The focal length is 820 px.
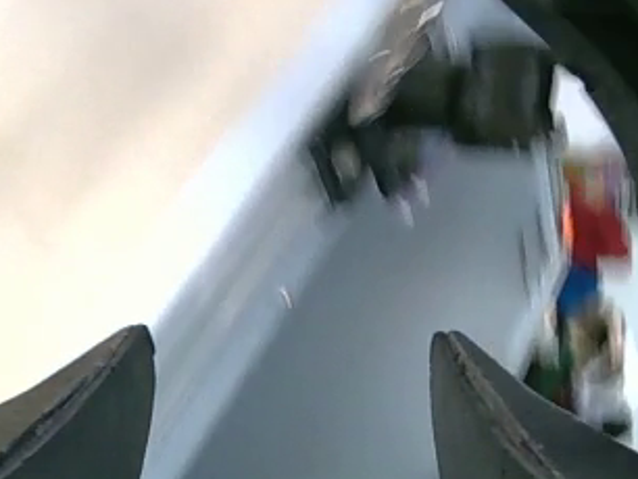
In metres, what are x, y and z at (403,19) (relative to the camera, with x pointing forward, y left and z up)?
(0.623, -0.064, 0.166)

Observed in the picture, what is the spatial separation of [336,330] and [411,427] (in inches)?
7.97

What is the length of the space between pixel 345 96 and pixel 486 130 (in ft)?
0.330

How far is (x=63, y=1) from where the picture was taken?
36.0 cm

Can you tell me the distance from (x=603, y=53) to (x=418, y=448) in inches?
25.69

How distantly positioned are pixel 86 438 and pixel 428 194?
0.629 metres

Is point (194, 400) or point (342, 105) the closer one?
point (194, 400)

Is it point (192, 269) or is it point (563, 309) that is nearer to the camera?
point (192, 269)

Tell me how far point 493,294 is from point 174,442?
51.3 centimetres

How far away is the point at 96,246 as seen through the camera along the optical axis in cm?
39.9

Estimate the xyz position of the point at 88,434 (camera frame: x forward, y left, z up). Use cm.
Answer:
(10.8, 3.0, -2.6)

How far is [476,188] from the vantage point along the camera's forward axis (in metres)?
0.817

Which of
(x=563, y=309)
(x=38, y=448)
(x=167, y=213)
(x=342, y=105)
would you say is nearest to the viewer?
(x=38, y=448)

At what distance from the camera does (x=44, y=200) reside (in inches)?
14.53

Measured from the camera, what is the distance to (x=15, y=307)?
1.192 feet

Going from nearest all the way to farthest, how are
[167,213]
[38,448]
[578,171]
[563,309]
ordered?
[38,448] → [167,213] → [578,171] → [563,309]

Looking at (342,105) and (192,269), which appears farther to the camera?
(342,105)

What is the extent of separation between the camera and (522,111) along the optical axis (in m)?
0.536

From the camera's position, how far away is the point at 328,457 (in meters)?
0.640

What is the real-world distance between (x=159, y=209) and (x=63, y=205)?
0.065 m

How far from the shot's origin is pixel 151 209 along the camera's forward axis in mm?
428

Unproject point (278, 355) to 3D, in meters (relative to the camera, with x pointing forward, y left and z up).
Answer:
(0.555, 0.027, -0.078)

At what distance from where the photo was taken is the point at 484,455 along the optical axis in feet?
0.334
